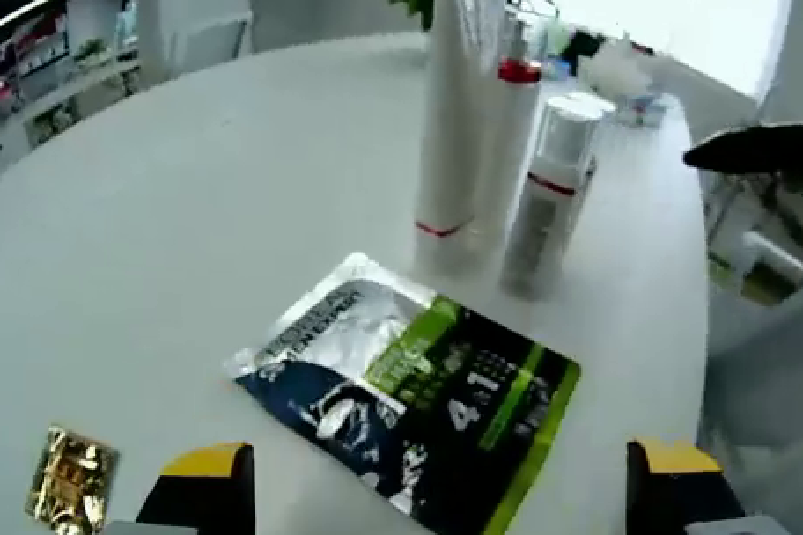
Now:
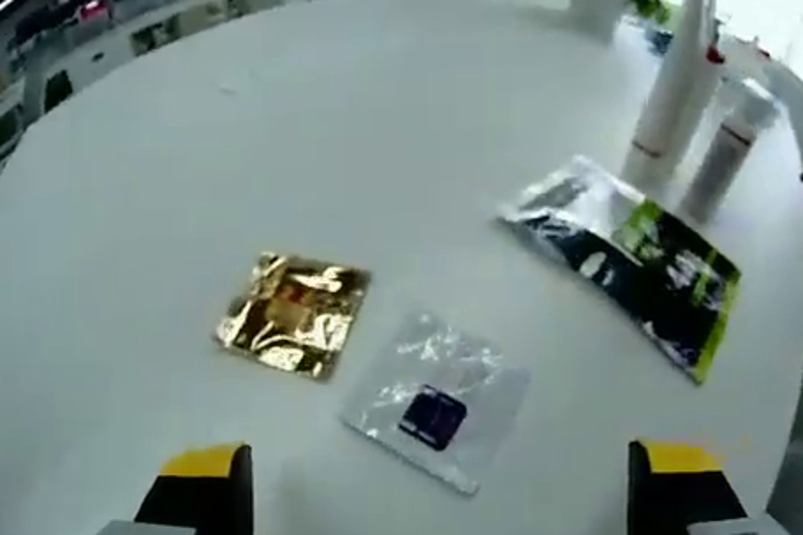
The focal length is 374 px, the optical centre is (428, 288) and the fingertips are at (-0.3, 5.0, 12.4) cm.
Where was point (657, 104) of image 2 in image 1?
[429, 167]
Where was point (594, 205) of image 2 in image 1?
[353, 328]
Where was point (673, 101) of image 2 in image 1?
[447, 154]
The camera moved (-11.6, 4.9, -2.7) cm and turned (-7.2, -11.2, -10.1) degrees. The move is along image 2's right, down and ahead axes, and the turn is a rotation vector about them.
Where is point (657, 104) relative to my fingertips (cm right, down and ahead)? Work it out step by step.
Match in image 1: (429, 167)
Lens distortion: too large to triangulate
Depth: about 21.0 cm
Right of the camera: about 16.6 cm
Down from the camera: about -13.3 cm
From the fingertips = (right, down, depth) - fingertips = (16.6, -13.3, 21.0) - (-0.3, 5.0, 12.4) = (16.9, -18.3, 8.6) cm
Between the fingers? no
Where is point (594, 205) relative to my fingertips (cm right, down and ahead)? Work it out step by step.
Match in image 1: (353, 328)
Lens distortion: too large to triangulate
Depth: about 23.6 cm
Right of the camera: about 11.4 cm
Down from the camera: about -5.7 cm
From the fingertips = (right, down, depth) - fingertips = (11.4, -5.7, 23.6) - (-0.3, 5.0, 12.4) = (11.7, -10.7, 11.2) cm
Between the fingers? no
